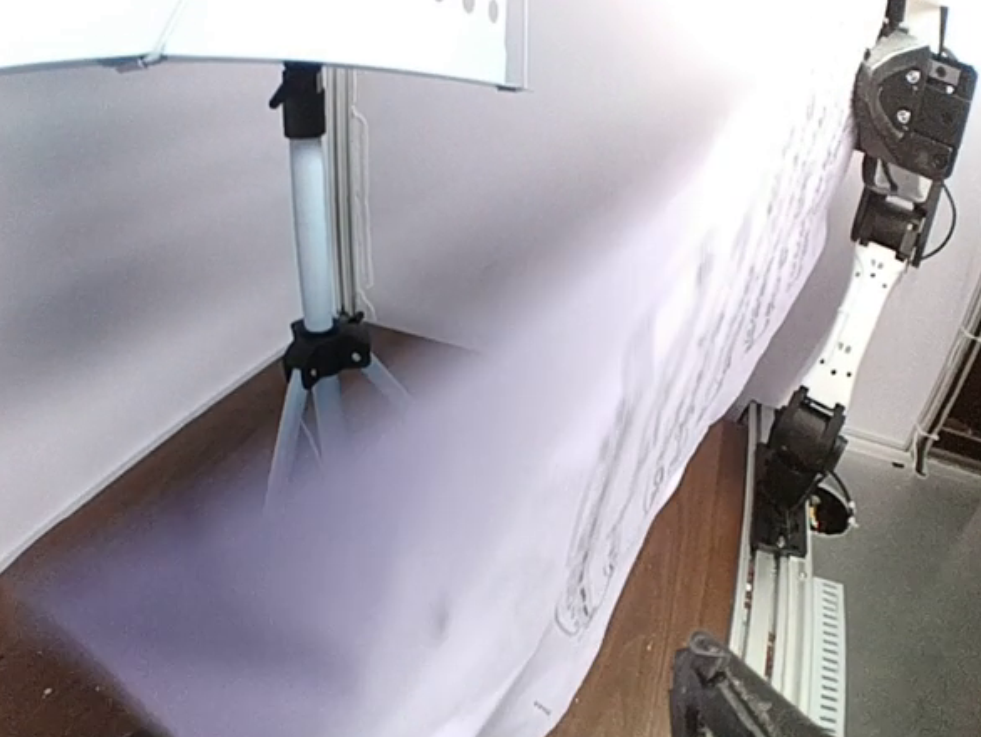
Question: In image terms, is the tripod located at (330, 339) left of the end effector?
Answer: yes

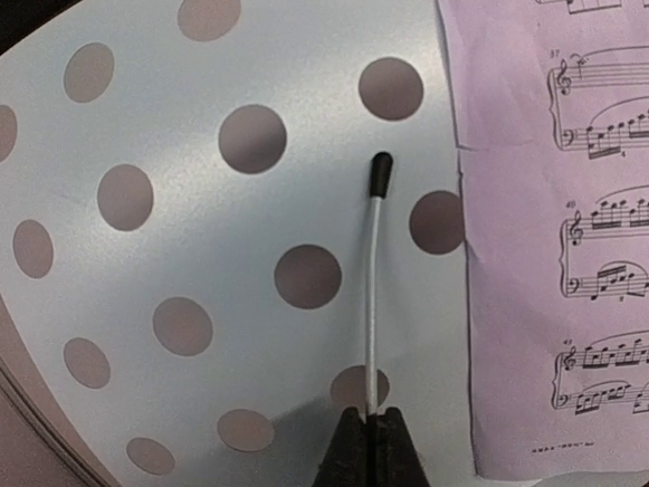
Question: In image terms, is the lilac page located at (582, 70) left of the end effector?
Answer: no

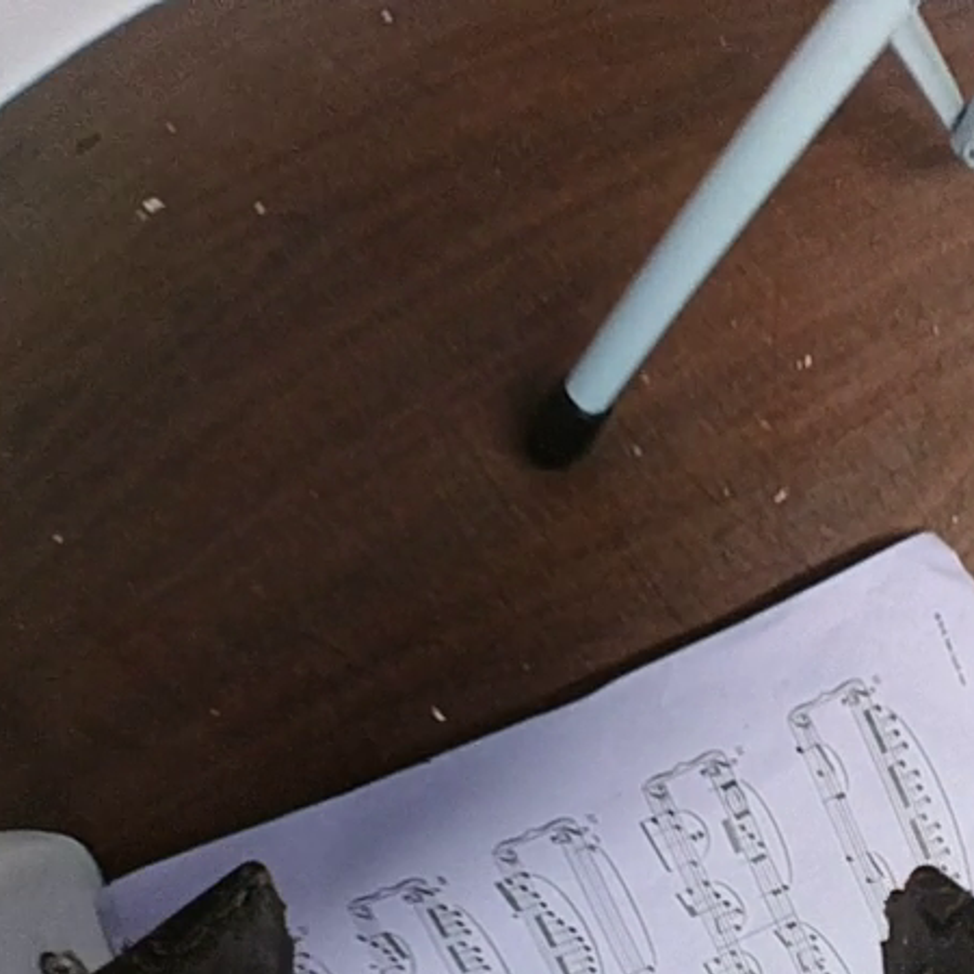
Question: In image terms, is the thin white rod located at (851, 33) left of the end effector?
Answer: no

